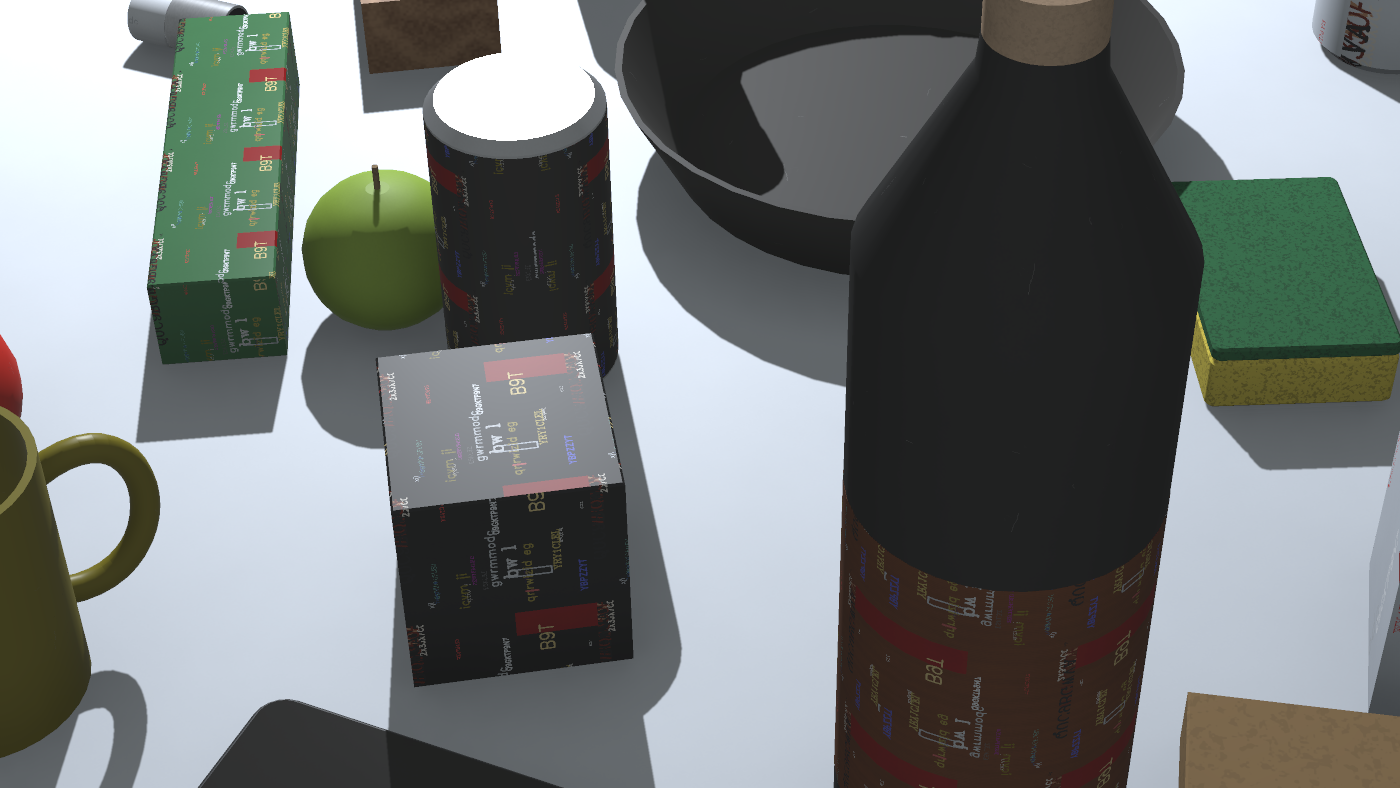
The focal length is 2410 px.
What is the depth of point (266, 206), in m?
0.953
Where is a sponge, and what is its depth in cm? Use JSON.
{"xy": [1286, 296], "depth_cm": 91.5}
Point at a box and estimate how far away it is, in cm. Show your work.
Position in the image: (506, 509)
Endpoints: (490, 345), (528, 671)
Span in pixels = √((528 − 490)² + (671 − 345)²) = 328 px
Physical span ≈ 11.0 cm
Distance = focal length × physical span / span in pixels = 2410 × 11.0 / 328 = 80.8 cm
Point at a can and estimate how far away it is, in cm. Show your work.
Position in the image: (522, 202)
Endpoints: (434, 221), (611, 212)
Span in pixels = √((611 − 434)² + (221 − 212)²) = 177 px
Physical span ≈ 6.4 cm
Distance = focal length × physical span / span in pixels = 2410 × 6.4 / 177 = 87.1 cm
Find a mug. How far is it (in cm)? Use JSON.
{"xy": [43, 581], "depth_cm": 76.5}
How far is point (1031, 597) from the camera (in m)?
0.620
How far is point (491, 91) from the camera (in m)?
0.863
